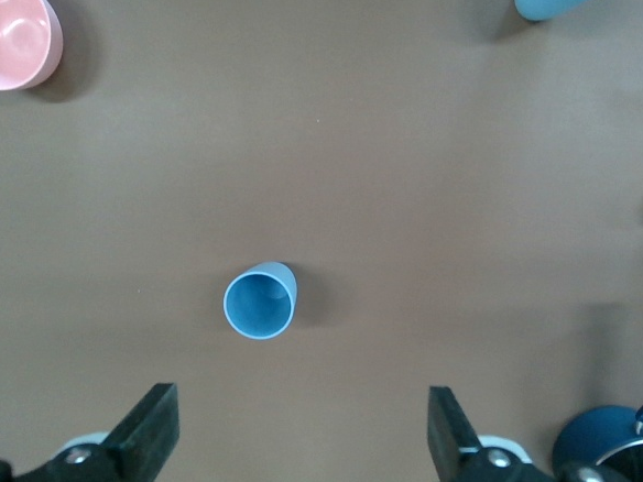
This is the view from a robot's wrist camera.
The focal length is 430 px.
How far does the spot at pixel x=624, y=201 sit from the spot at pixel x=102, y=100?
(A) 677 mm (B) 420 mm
A
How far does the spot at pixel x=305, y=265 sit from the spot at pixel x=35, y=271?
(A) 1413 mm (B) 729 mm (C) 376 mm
C
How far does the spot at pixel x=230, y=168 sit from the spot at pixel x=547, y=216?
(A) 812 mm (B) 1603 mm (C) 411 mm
C
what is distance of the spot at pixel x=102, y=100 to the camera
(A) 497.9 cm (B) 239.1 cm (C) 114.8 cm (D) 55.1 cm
D
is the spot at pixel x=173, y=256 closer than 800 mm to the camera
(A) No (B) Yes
B
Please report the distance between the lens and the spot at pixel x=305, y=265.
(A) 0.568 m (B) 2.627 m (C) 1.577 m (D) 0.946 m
A
